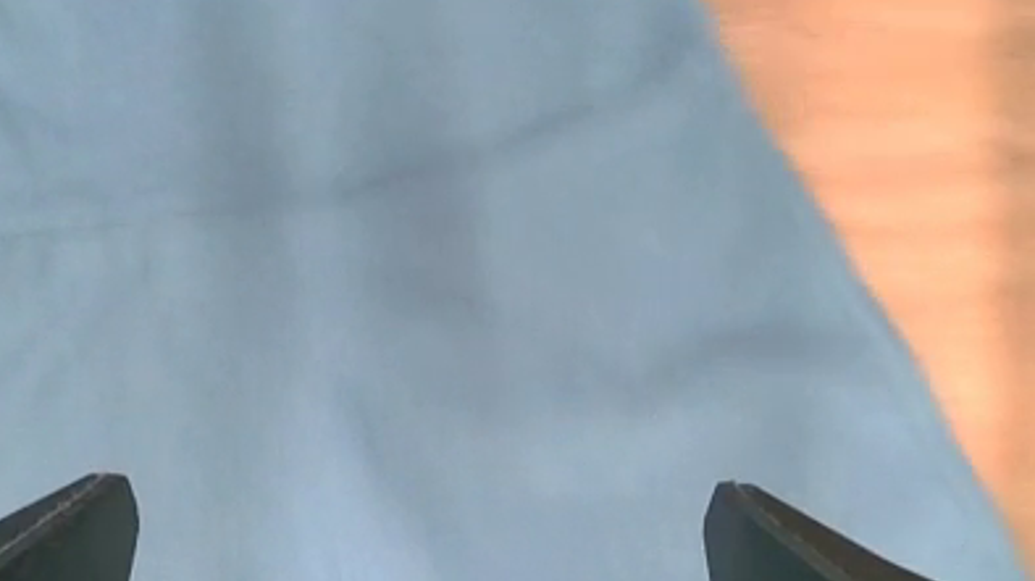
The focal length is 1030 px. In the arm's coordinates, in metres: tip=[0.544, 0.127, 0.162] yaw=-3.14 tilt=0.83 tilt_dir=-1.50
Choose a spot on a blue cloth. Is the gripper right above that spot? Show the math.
Blue cloth: at (277, 145)
Going straight down, the gripper lands at: (453, 424)
Gap right in the picture ≈ -0.048 m
Gap up in the picture ≈ 0.074 m
Picture right, in the arm's axes = (cos(yaw), sin(yaw)) = (cos(-3.14), sin(-3.14)) = (-1.000, -0.002)
Picture up, in the arm's axes = (-sin(yaw), cos(yaw)) = (0.002, -1.000)
Move = gap right × picture right + gap up × picture up = -0.048 × (-1.000, -0.002) + 0.074 × (0.002, -1.000) = (0.048, -0.074) m
Goal = tip + move = (0.544, 0.127) + (0.048, -0.074) = (0.592, 0.053) m
Length of the move = √(0.048² + (-0.074)²) = 0.088 m
Lined up (within 0.02 m)? 0.088 ≥ 0.02, so no
